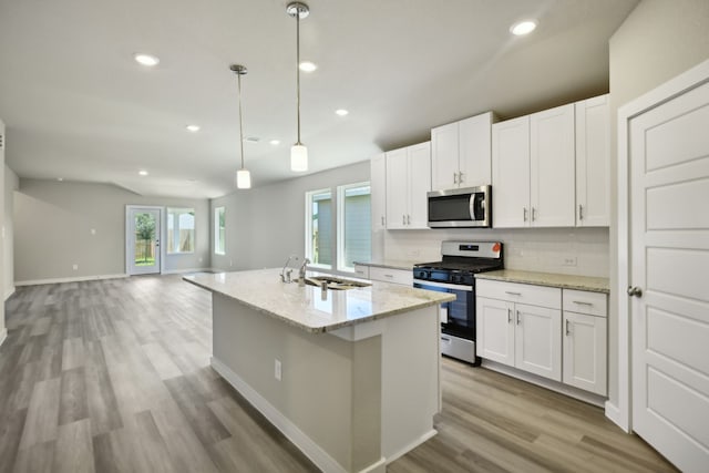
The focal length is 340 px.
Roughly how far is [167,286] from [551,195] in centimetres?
773

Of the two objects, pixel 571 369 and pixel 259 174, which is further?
pixel 259 174

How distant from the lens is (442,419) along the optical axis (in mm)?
2307

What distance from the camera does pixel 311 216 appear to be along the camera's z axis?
21.8 ft

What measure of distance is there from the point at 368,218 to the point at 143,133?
10.5 ft

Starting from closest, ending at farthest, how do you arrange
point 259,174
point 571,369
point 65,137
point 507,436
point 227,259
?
1. point 507,436
2. point 571,369
3. point 65,137
4. point 259,174
5. point 227,259

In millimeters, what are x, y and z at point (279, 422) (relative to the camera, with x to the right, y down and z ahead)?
(-485, 1207, 2225)

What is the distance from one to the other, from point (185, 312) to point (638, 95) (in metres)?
5.71

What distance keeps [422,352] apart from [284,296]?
2.99 ft

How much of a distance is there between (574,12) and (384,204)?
9.03 feet

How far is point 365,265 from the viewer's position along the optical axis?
4293 millimetres

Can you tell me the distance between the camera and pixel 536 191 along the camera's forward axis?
9.79ft

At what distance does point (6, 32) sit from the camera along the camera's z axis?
82.4 inches

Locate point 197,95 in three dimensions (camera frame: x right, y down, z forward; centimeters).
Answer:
(-140, -126, 307)

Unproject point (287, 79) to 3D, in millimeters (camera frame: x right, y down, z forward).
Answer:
(-540, -1267, 2762)

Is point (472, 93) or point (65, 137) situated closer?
point (472, 93)

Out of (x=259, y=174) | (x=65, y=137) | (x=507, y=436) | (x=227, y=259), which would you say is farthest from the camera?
(x=227, y=259)

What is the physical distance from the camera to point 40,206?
317 inches

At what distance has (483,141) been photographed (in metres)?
3.33

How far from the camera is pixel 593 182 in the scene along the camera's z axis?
266cm

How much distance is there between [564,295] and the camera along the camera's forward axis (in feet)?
8.41

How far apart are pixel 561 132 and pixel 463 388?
2.23m

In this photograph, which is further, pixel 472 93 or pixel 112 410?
pixel 472 93
